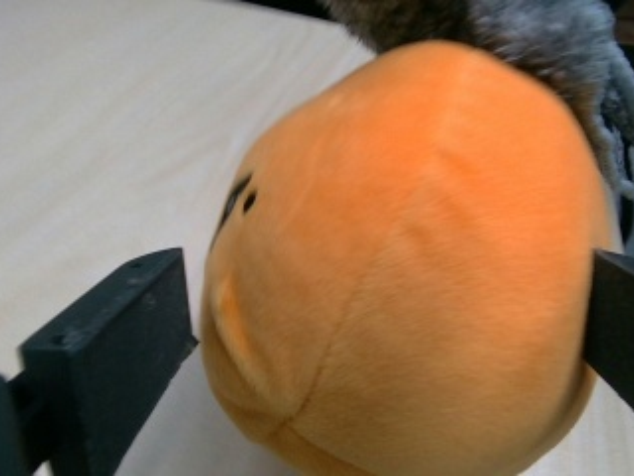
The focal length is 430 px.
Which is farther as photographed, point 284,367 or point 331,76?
point 331,76

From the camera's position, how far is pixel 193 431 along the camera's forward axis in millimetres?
151

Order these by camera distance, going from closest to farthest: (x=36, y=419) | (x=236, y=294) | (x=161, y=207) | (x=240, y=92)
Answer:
1. (x=36, y=419)
2. (x=236, y=294)
3. (x=161, y=207)
4. (x=240, y=92)

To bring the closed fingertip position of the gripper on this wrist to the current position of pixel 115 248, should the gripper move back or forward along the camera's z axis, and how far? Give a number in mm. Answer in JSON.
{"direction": "forward", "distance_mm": 95}

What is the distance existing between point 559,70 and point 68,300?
199mm

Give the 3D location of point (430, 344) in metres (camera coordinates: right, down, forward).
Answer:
(0.018, 0.017, 0.067)

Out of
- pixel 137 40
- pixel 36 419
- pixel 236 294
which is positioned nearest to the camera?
pixel 36 419

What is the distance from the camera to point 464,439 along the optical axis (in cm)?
6.8

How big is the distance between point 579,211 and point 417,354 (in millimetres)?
48

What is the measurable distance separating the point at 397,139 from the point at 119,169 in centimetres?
20.7

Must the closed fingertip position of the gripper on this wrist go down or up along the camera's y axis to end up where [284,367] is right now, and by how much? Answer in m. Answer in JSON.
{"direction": "down", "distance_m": 0.017}

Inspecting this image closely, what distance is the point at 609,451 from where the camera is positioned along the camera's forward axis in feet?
0.489

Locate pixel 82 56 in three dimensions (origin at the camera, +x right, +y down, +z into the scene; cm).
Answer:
(-18.0, -14.0, 34.0)

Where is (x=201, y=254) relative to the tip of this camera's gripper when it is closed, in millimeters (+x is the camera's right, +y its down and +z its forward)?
(-71, 0, 94)

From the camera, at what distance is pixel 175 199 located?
0.762 feet

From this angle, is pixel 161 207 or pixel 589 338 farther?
pixel 161 207

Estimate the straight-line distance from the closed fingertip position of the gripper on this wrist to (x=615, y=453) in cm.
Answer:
12.2

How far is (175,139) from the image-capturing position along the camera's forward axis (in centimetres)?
27.0

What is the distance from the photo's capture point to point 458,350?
6.7 centimetres

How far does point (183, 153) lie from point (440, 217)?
213mm

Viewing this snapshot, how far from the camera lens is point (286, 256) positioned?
86mm

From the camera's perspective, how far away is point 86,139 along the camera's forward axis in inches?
10.46

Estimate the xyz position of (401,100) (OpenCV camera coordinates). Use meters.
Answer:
(0.018, -0.029, 0.089)

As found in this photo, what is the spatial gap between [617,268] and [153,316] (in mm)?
86

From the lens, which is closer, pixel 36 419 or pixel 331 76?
pixel 36 419

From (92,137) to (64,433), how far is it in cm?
24.4

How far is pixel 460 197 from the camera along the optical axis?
0.081 metres
